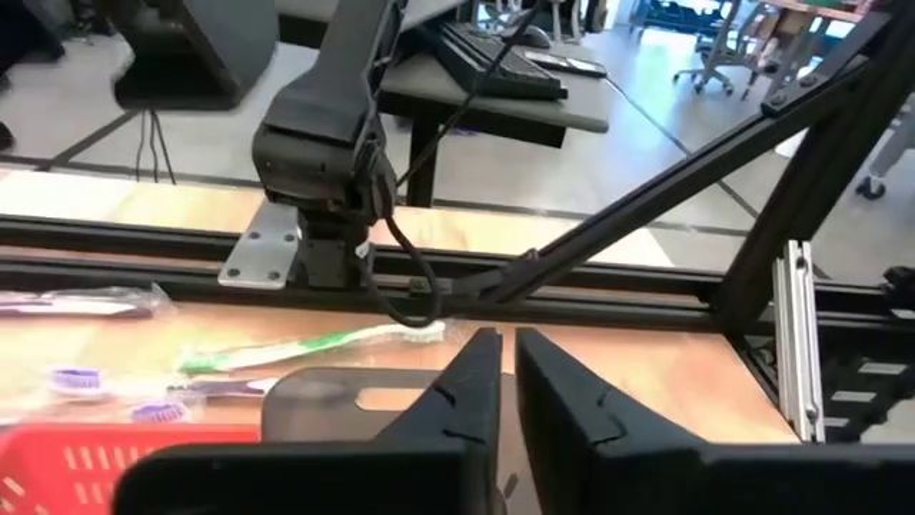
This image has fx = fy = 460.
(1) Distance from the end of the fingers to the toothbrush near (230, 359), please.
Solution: About 27.6 centimeters
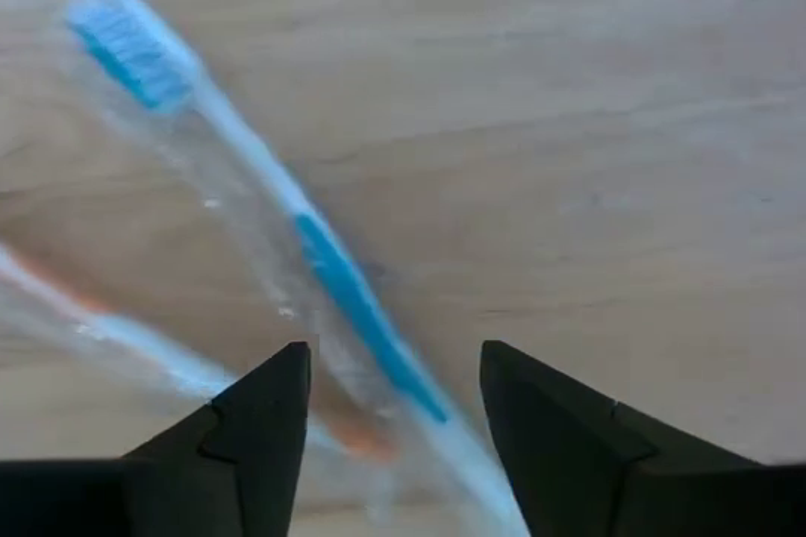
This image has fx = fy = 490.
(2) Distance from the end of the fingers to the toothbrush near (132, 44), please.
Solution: About 10.2 centimeters
